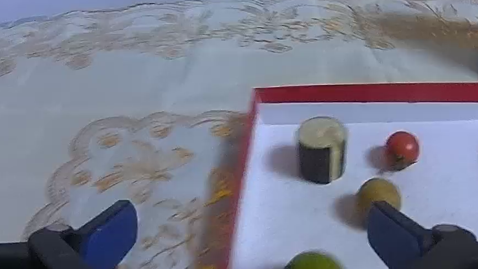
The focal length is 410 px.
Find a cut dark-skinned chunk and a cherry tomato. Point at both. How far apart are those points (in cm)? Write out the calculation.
Cut dark-skinned chunk: at (320, 150), depth: about 26.5 cm
Cherry tomato: at (402, 146), depth: about 27.5 cm
Difference in the image plane: about 6.0 cm
Depth difference = 27.5 - 26.5 = 1.0 cm
Straight-line distance = sqrt(difference in the image plane^2 + depth difference^2) = sqrt(6.0^2 + 1.0^2) = 6.1 cm
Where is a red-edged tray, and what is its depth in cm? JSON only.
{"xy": [407, 92], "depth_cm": 32.3}
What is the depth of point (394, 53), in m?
0.44
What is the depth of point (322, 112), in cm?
33.5
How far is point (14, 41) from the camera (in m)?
0.57
